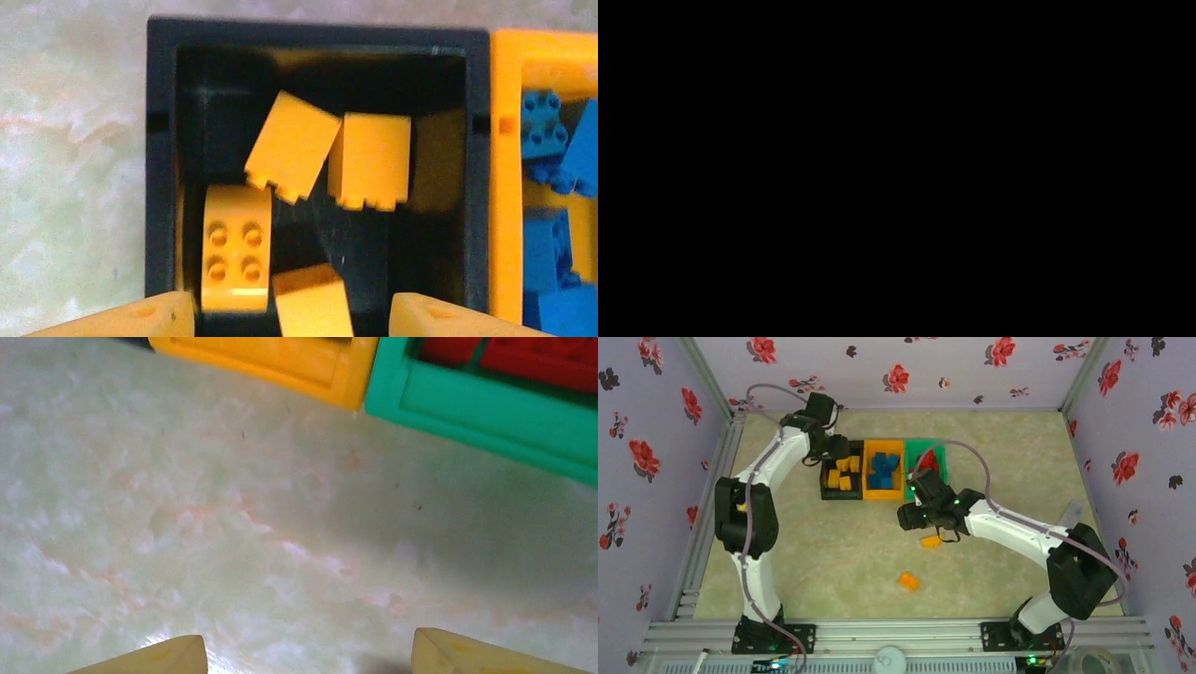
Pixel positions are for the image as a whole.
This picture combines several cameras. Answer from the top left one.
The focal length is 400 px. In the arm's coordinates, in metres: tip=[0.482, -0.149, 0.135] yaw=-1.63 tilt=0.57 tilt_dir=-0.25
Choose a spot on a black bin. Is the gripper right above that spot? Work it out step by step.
Black bin: at (160, 154)
Going straight down, the gripper lands at: (268, 235)
Error right in the picture ≈ -0.039 m
Error up in the picture ≈ 0.034 m
Picture right, in the arm's axes = (cos(yaw), sin(yaw)) = (cos(-1.63), sin(-1.63)) = (-0.059, -0.998)
Picture up, in the arm's axes = (-sin(yaw), cos(yaw)) = (0.998, -0.059)
Move = error right × picture right + error up × picture up = -0.039 × (-0.059, -0.998) + 0.034 × (0.998, -0.059) = (0.036, 0.037) m
Target = tip + move = (0.482, -0.149) + (0.036, 0.037) = (0.518, -0.112) m
Distance to move = √(0.036² + 0.037²) = 0.052 m
Lined up (within 0.02 m)? 0.052 ≥ 0.02, so no
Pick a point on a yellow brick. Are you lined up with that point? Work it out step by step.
Yellow brick: at (312, 325)
Going straight down, the gripper lands at: (268, 235)
Error right in the picture ≈ 0.019 m
Error up in the picture ≈ -0.039 m
Picture right, in the arm's axes = (cos(yaw), sin(yaw)) = (cos(-1.63), sin(-1.63)) = (-0.059, -0.998)
Picture up, in the arm's axes = (-sin(yaw), cos(yaw)) = (0.998, -0.059)
Move = error right × picture right + error up × picture up = 0.019 × (-0.059, -0.998) + (-0.039) × (0.998, -0.059) = (-0.040, -0.017) m
Target = tip + move = (0.482, -0.149) + (-0.040, -0.017) = (0.442, -0.166) m
Distance to move = √((-0.040)² + (-0.017)²) = 0.043 m
Lined up (within 0.02 m)? 0.043 ≥ 0.02, so no
